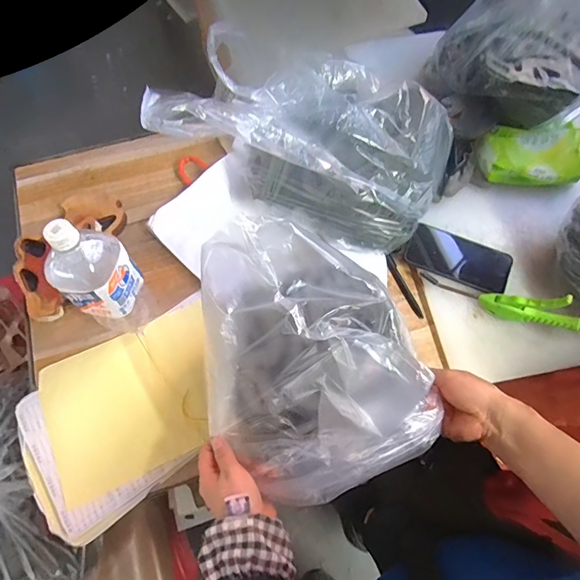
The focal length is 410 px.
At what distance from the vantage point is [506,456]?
41.7cm

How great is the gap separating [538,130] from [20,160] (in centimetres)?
171.5

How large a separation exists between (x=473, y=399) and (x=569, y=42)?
59.2 centimetres

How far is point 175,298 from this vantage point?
0.652m

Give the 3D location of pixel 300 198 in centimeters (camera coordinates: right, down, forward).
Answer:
(1.6, -13.4, 60.1)

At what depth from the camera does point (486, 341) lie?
2.020 ft

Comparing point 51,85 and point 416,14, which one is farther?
point 51,85

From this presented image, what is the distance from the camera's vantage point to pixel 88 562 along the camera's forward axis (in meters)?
0.890

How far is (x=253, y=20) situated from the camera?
1.314 meters

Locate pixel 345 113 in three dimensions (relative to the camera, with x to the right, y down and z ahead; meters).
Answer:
(0.071, -0.226, 0.525)

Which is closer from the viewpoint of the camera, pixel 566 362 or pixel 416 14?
pixel 566 362

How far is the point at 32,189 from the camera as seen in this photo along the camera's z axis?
705 millimetres

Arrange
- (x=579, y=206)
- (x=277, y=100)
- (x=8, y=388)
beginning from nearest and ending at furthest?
(x=277, y=100) → (x=579, y=206) → (x=8, y=388)

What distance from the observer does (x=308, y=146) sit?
21.58 inches

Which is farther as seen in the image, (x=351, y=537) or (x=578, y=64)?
(x=351, y=537)

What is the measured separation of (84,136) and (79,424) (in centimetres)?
147.6

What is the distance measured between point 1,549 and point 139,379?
21.09 inches

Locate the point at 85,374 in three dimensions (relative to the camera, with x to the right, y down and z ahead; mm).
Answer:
(-298, 123, 596)

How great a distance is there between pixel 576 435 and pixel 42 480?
754 millimetres

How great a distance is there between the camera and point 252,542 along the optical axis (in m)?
0.370

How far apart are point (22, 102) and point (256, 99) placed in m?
1.472

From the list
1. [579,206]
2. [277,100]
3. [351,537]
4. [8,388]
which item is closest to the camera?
[277,100]

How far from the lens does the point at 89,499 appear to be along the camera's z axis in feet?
1.752
